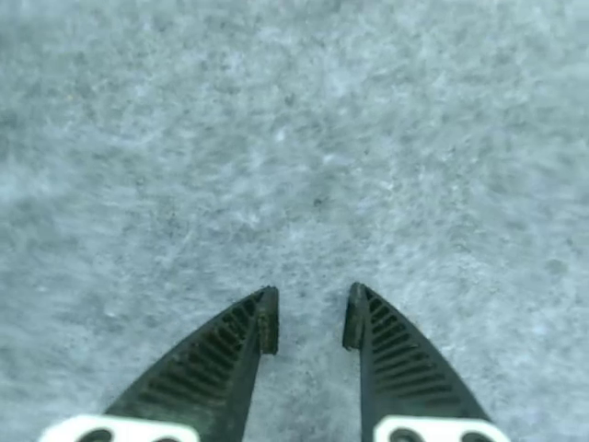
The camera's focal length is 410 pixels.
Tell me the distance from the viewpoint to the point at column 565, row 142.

~12.4cm

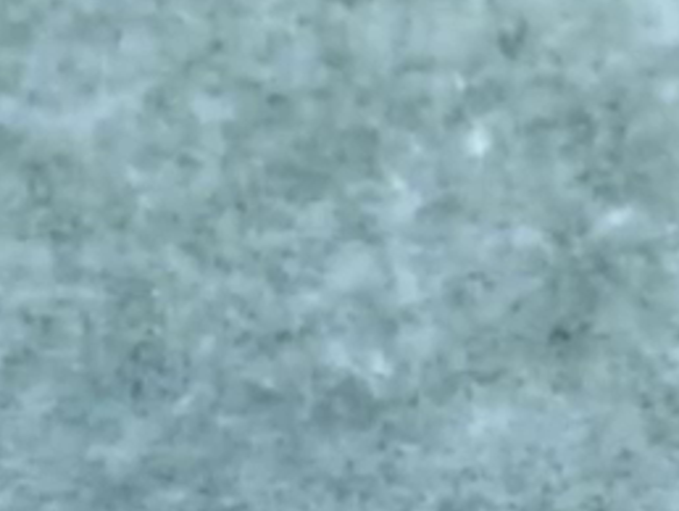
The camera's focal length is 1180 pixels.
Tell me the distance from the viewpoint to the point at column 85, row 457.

~11.8cm

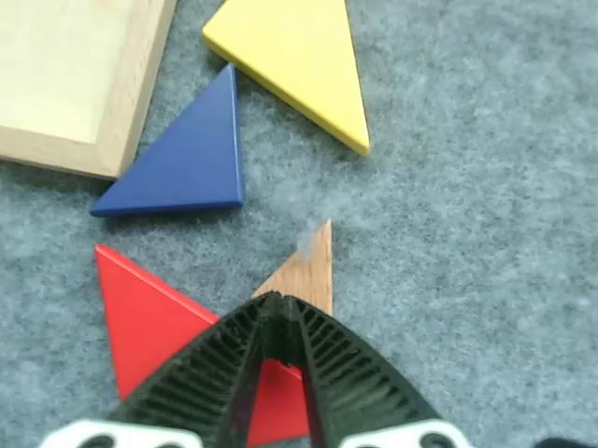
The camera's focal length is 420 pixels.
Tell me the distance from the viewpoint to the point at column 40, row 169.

~13.8cm

